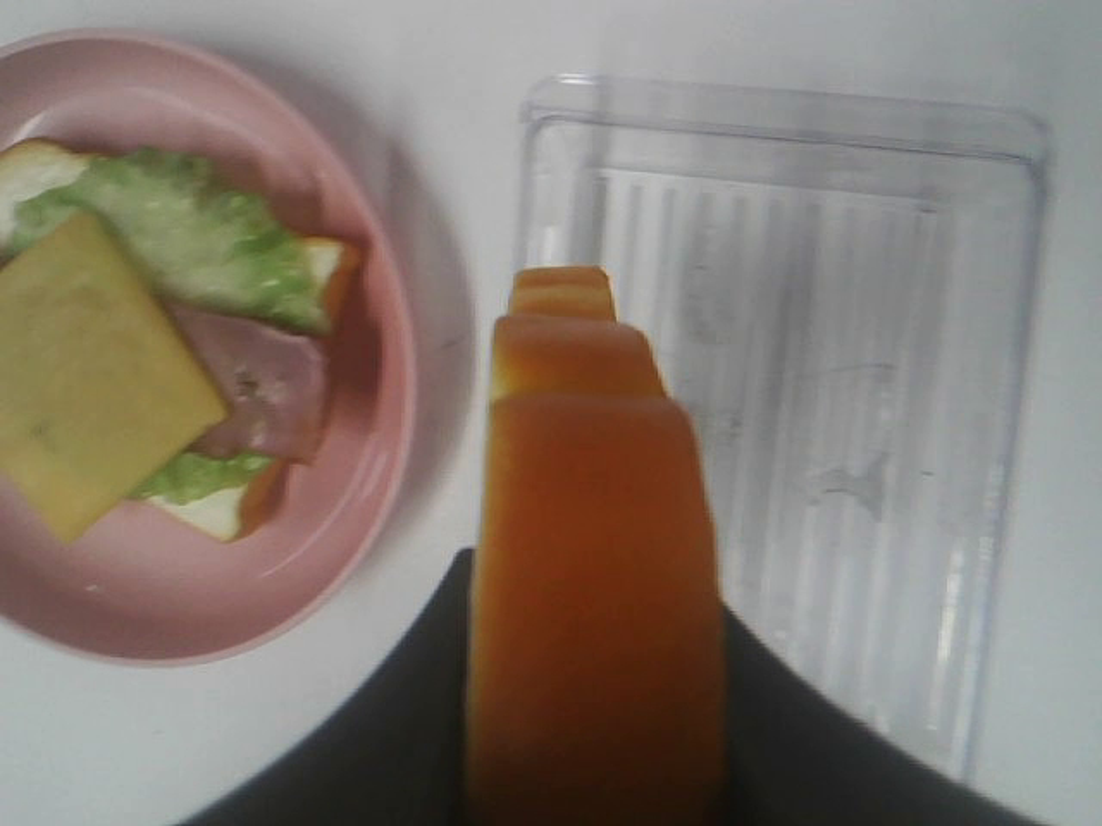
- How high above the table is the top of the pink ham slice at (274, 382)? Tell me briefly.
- Its top is 32 millimetres up.
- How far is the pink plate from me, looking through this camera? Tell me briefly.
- 308 millimetres, roughly.
